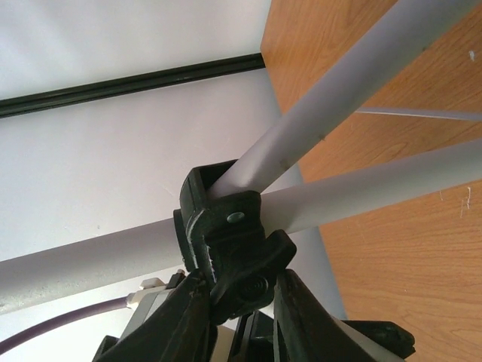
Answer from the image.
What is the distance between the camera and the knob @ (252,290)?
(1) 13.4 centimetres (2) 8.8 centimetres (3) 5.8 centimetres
2
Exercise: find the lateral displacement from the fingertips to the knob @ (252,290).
right by 0.2 centimetres
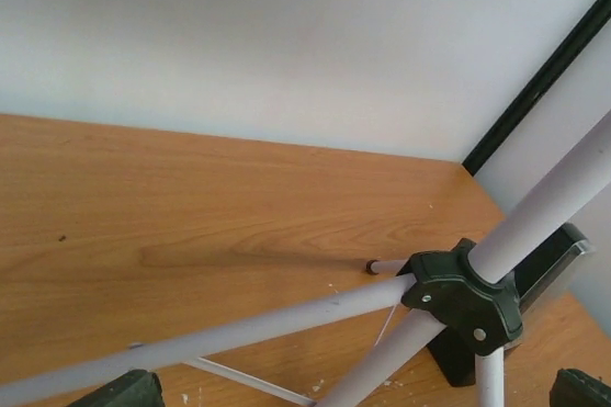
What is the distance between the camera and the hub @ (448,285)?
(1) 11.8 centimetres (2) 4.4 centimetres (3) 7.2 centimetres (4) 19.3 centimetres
4
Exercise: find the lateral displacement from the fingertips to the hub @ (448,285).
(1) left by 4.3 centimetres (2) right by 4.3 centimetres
2
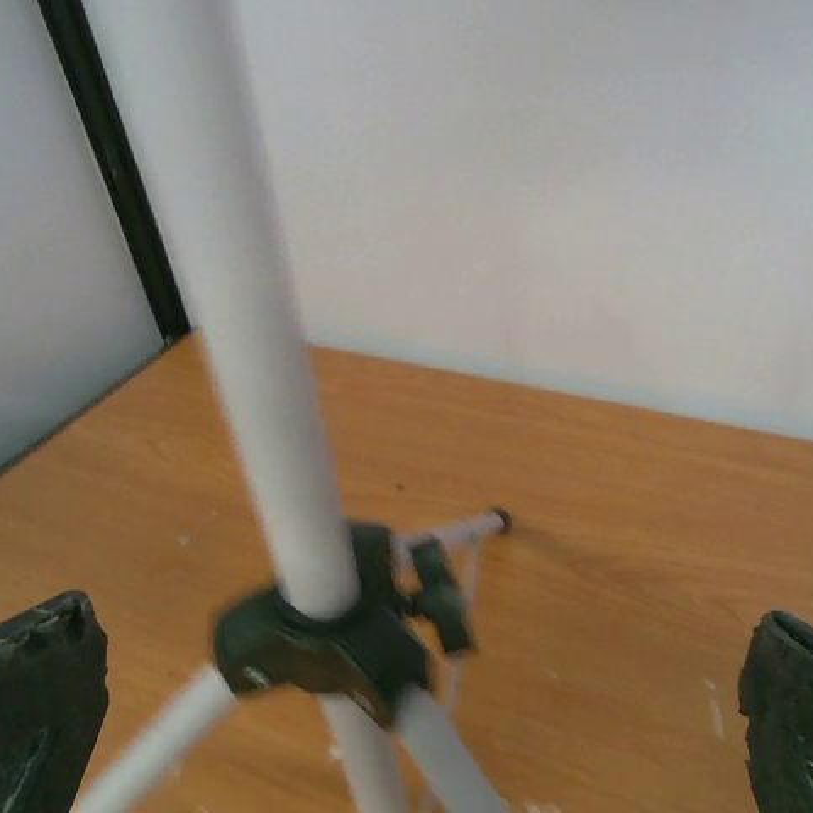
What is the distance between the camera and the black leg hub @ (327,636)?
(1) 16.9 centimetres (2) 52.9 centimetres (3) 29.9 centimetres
1
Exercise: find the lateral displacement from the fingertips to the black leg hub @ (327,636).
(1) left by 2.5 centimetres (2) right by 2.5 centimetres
1
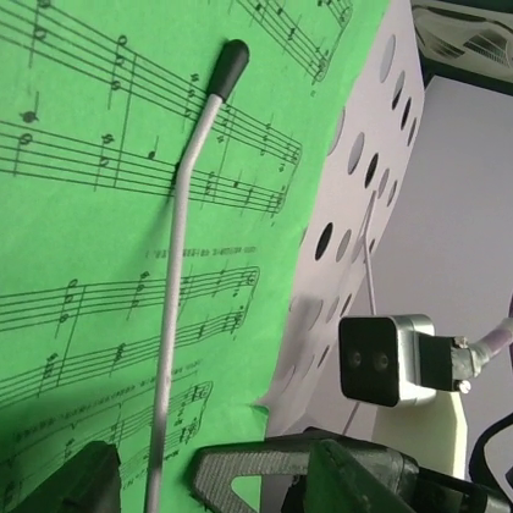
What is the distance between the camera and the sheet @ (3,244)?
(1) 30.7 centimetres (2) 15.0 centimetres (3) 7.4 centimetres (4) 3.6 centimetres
3
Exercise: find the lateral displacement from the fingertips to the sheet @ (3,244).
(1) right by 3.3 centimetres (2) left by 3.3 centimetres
2
